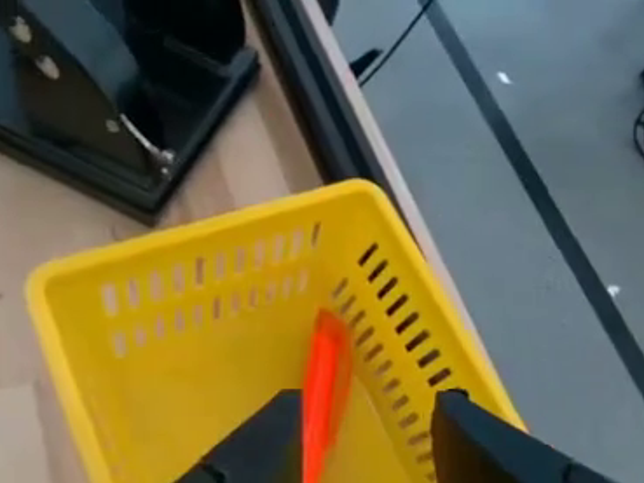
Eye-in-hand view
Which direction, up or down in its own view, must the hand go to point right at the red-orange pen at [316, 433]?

down

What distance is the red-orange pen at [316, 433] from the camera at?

19.5 centimeters

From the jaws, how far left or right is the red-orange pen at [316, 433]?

1.2 centimeters left

